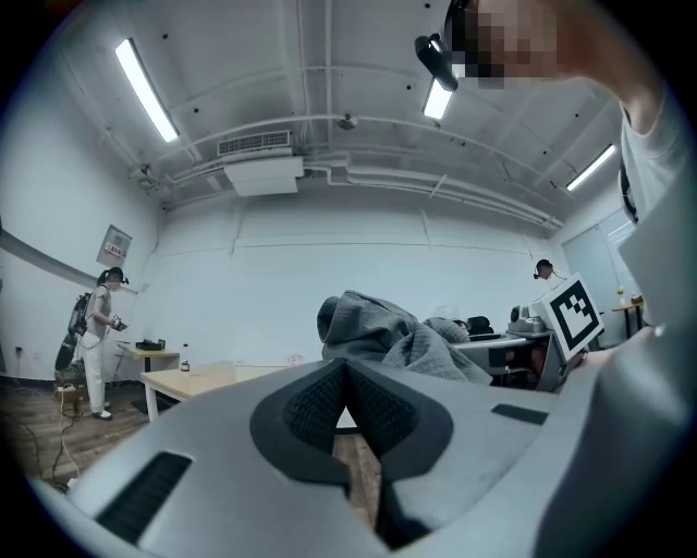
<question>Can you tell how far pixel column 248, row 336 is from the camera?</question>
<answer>About 1.65 metres</answer>
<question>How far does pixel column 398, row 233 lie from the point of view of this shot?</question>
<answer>About 2.15 metres</answer>
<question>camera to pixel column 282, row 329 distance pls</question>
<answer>About 1.70 metres</answer>
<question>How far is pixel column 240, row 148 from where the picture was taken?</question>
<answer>About 1.36 metres</answer>
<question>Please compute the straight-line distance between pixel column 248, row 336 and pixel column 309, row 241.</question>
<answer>About 1.35 metres</answer>
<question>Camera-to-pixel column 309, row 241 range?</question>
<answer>About 2.03 metres</answer>
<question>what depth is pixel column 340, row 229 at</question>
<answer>About 2.12 metres</answer>
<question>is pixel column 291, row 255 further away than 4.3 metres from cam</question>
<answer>Nope</answer>
